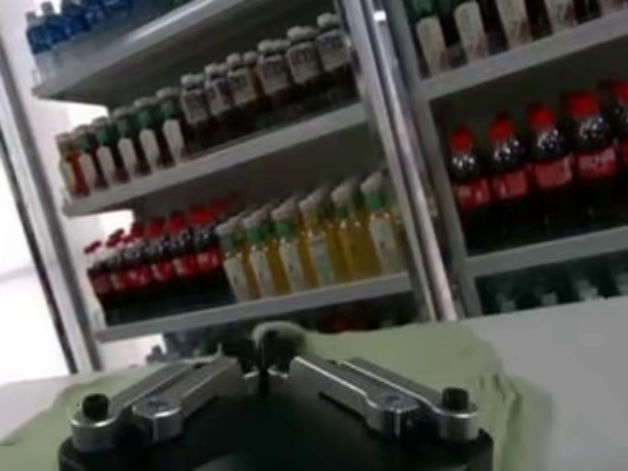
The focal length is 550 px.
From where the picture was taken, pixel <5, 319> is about 251.1 cm away.
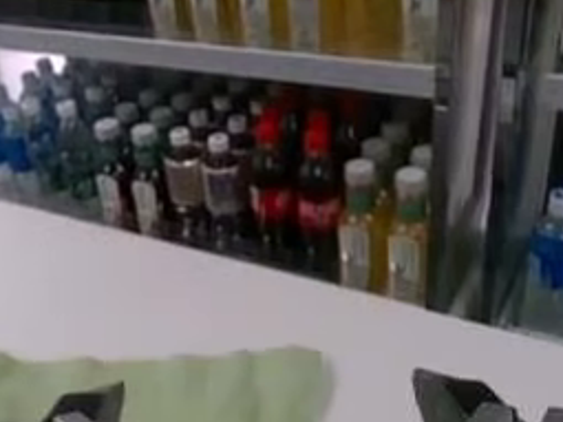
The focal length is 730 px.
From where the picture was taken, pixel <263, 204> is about 105.0 cm away.
